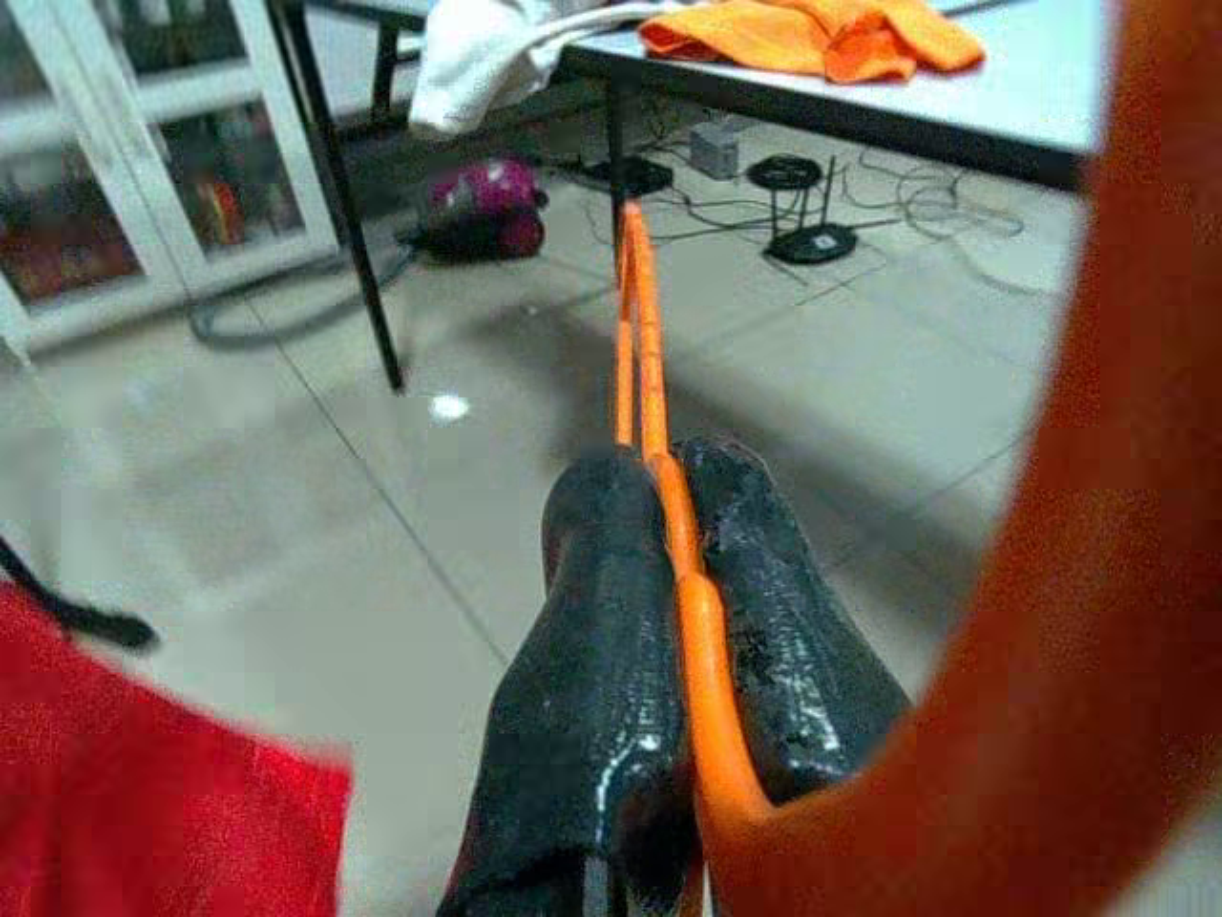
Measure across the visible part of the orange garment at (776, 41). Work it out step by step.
Actual size: about 21.6 cm
Edge pixels: (644, 41), (976, 41)
Size in pixels = 976 - 644 = 332 px
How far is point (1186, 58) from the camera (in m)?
0.05
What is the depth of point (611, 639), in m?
0.06
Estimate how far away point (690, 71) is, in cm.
51.4
